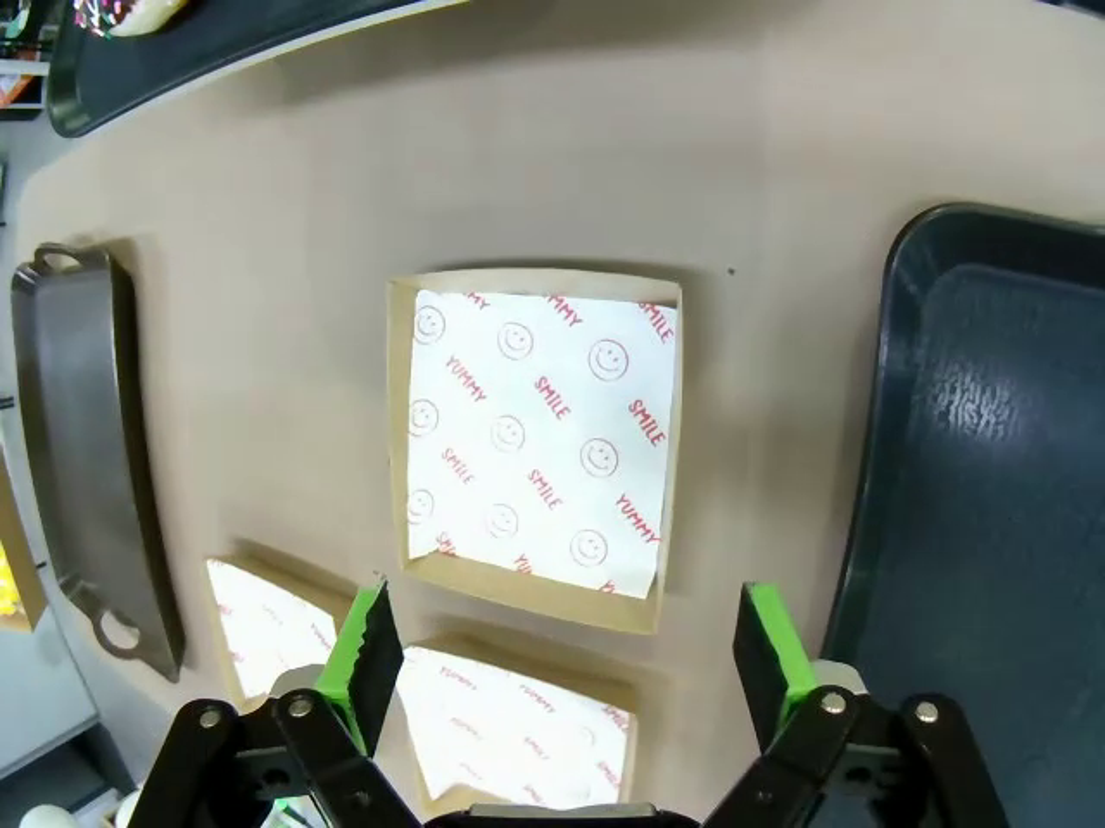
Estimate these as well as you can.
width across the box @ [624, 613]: 13.1 cm
